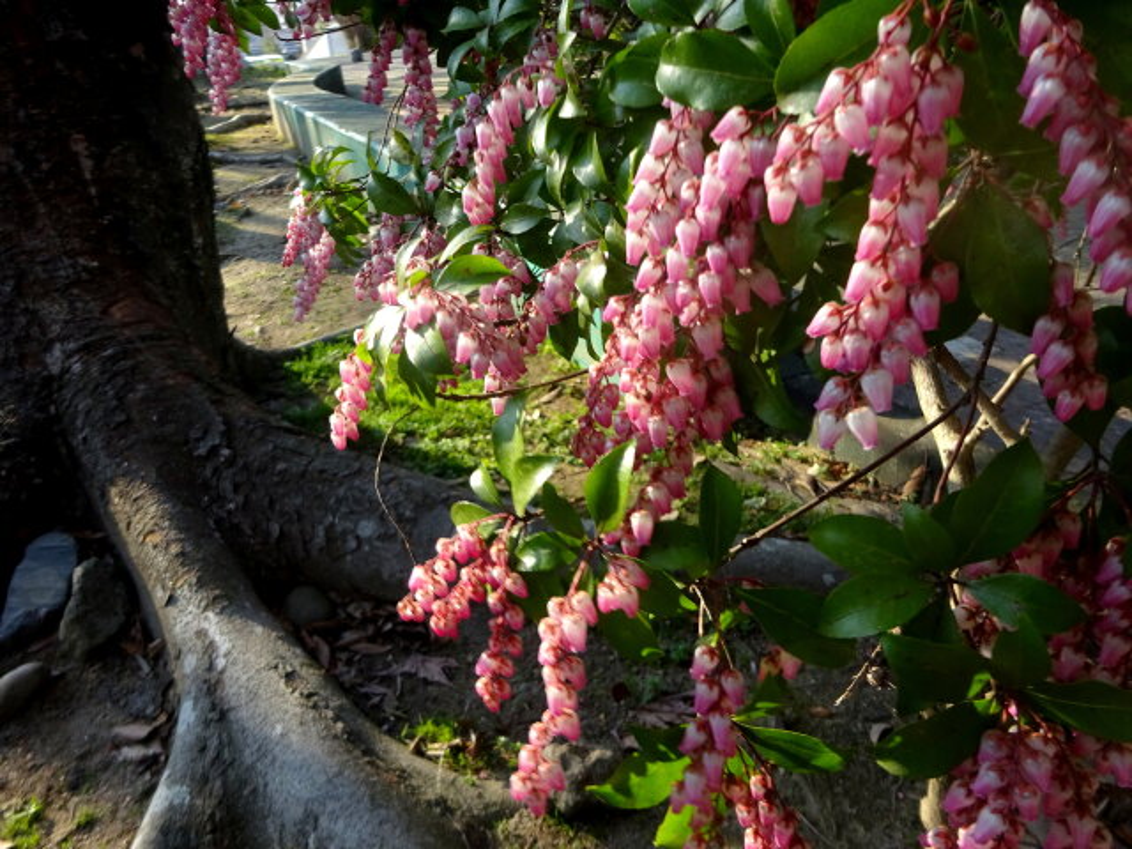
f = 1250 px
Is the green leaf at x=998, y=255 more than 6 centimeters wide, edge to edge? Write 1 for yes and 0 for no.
0
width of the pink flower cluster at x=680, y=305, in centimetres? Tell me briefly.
It measures about 4.8 centimeters.
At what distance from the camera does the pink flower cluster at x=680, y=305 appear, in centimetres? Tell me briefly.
Roughly 35.9 centimeters.
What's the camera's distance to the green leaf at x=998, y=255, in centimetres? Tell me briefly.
It's 34.0 centimeters away.
